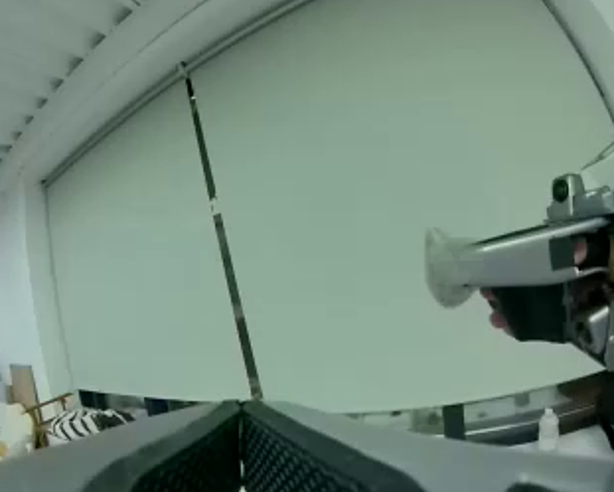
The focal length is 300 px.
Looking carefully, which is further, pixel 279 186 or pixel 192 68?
pixel 192 68

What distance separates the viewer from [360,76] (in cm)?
123.0

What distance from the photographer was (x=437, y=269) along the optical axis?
213mm

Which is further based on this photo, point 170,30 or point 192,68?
point 192,68

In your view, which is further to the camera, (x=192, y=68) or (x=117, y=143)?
(x=117, y=143)

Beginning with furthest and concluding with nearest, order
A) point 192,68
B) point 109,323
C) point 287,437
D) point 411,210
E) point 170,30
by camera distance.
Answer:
point 109,323
point 192,68
point 170,30
point 411,210
point 287,437

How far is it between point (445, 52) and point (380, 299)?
105.4 centimetres

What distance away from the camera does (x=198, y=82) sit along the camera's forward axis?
4.886ft

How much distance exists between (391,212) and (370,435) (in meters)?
1.17

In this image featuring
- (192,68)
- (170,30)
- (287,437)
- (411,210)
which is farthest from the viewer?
(192,68)

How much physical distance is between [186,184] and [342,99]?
0.89m

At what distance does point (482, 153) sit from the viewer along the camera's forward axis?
1.09 meters

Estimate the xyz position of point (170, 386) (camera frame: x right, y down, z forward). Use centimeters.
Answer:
(-75.4, 81.8, 148.3)

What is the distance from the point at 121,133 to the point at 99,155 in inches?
10.59

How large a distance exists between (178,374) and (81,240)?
1261 mm

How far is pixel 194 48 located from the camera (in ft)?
4.70

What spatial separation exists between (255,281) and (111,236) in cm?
110.2

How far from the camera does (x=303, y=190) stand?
4.256ft

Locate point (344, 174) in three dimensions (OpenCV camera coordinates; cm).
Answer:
(15.9, -29.4, 124.6)

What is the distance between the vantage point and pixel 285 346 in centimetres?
129.7

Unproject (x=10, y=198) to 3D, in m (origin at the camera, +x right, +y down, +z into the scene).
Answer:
(-2.701, -0.487, 1.901)

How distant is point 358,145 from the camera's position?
123.2 cm

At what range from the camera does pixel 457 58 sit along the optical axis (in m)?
1.11
